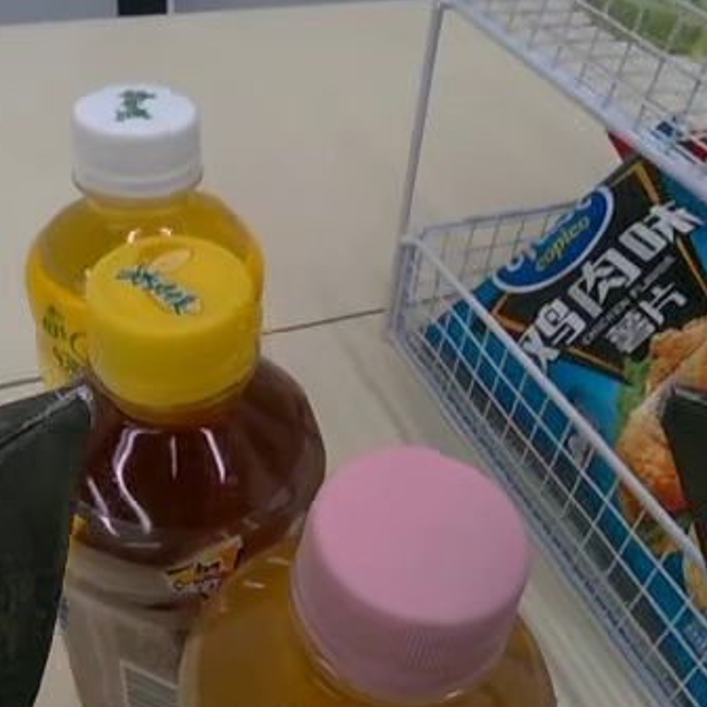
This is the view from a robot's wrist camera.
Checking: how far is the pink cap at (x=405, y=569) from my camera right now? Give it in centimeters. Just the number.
9.8
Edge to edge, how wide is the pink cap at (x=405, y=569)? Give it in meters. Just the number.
0.027
